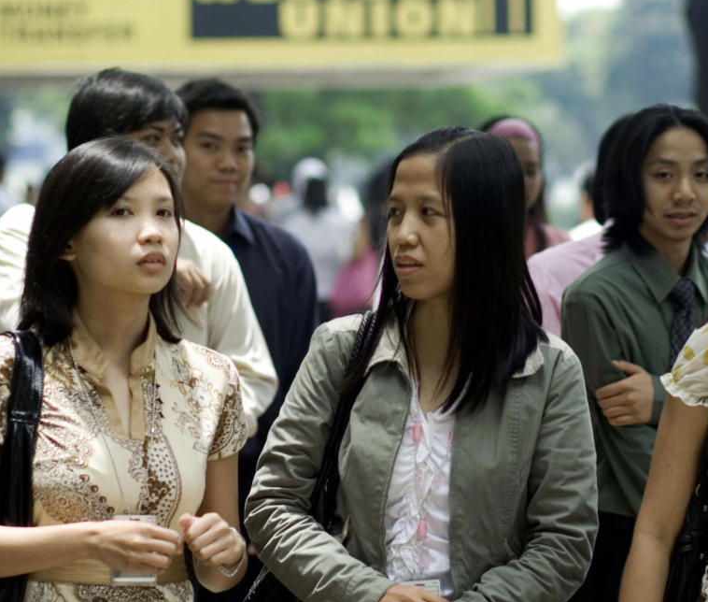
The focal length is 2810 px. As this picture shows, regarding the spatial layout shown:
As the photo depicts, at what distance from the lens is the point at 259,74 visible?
116 ft

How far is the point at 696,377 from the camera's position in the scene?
241 inches

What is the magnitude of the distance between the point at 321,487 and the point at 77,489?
573 mm

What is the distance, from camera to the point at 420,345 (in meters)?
6.28

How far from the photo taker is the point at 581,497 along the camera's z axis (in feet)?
19.2

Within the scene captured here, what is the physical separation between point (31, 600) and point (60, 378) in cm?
49

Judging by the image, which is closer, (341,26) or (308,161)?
(308,161)

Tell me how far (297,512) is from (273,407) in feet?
12.8

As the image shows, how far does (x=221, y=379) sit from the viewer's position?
6.52 meters

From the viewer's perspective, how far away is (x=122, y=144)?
647 cm

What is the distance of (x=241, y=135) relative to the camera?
420 inches

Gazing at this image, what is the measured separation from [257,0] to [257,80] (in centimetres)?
268

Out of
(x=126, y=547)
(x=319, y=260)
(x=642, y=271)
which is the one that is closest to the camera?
(x=126, y=547)

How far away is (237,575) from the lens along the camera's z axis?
6200 mm

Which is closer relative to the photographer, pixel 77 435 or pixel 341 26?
pixel 77 435

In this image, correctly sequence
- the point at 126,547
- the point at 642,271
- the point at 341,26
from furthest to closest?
the point at 341,26
the point at 642,271
the point at 126,547

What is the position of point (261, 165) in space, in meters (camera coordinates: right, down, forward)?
(-0.85, -1.25, 26.13)

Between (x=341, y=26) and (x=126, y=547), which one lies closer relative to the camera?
(x=126, y=547)

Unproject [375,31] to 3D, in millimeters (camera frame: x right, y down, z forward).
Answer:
(269, -3304, 34481)

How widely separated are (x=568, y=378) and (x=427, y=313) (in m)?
0.40

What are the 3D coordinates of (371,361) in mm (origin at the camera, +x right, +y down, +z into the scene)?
(38, 131, 6105)

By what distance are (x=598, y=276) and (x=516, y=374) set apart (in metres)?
2.43

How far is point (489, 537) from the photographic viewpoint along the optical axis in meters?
5.83
